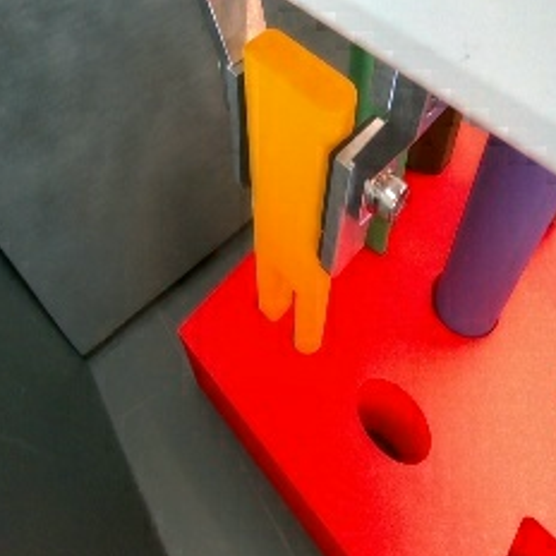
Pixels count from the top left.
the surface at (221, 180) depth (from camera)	30.1 cm
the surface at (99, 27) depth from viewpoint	25.5 cm
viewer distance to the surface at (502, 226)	15.7 cm
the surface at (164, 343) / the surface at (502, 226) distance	21.5 cm
